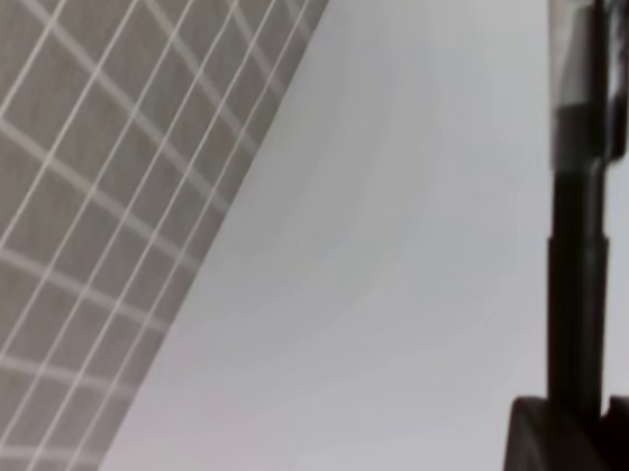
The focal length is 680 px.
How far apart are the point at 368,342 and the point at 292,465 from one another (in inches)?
3.93

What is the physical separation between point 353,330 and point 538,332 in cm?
12.5

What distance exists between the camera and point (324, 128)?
1.788ft

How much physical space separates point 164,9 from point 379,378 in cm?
27.2

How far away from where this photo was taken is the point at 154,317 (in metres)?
0.478

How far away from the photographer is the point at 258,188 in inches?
20.80

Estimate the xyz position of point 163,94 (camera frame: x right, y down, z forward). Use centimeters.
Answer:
(-8.8, -8.2, 40.1)

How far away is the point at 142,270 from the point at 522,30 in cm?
34.1

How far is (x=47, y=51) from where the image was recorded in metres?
0.315

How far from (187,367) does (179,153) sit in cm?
16.6

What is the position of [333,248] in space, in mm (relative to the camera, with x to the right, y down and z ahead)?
(14, 10, 510)

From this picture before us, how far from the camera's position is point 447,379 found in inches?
18.13

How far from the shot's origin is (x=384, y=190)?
20.36 inches

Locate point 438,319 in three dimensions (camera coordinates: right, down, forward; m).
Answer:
(0.087, 0.058, 0.476)

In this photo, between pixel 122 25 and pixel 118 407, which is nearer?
pixel 122 25

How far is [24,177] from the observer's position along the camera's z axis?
322 mm

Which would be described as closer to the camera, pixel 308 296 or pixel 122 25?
pixel 122 25

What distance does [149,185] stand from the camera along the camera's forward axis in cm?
41.7

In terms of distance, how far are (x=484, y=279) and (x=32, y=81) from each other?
1.033ft

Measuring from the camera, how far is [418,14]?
1.871 ft

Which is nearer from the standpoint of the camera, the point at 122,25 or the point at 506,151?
the point at 122,25
